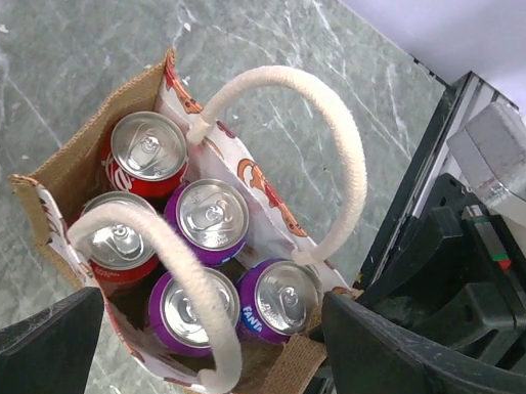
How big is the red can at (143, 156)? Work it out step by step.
Physical span ≈ 5.9 cm
Endpoints: (134, 193), (156, 113)
Span in pixels = √((156 - 134)² + (193 - 113)²) = 83 px
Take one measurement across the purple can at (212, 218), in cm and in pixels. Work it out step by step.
Physical span ≈ 6.1 cm
Endpoints: (185, 185), (240, 251)
Span in pixels = √((240 - 185)² + (251 - 185)²) = 86 px
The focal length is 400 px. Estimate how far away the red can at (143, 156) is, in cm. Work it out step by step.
Distance = focal length × physical span / span in pixels = 400 × 5.9 / 83 = 28.4 cm
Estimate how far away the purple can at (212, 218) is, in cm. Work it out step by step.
Distance = focal length × physical span / span in pixels = 400 × 6.1 / 86 = 28.4 cm
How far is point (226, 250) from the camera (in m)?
0.283
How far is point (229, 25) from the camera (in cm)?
47.9
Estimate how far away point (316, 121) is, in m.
0.481
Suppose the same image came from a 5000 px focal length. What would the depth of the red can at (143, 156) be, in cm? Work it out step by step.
Distance = focal length × physical span / span in pixels = 5000 × 5.9 / 83 = 355.4 cm
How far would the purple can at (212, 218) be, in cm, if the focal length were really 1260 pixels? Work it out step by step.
Distance = focal length × physical span / span in pixels = 1260 × 6.1 / 86 = 89.4 cm
